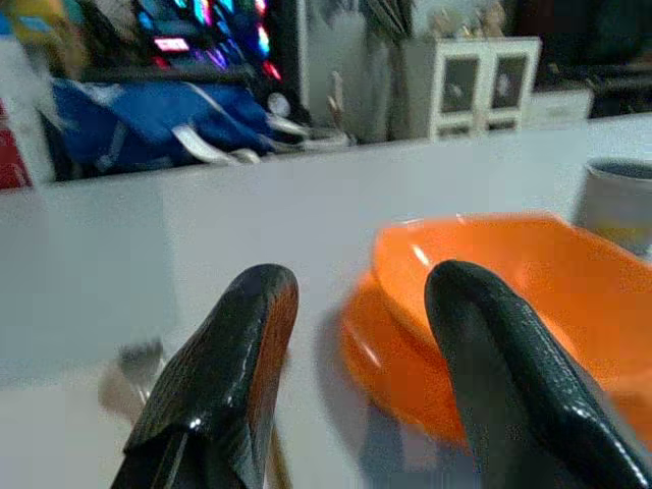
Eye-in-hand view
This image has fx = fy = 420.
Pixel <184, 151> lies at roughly 72.0 cm from the camera.
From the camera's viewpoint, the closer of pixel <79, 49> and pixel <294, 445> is pixel <294, 445>.
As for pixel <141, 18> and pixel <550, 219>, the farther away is pixel <141, 18>.
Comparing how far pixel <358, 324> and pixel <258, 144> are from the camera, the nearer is pixel <358, 324>.
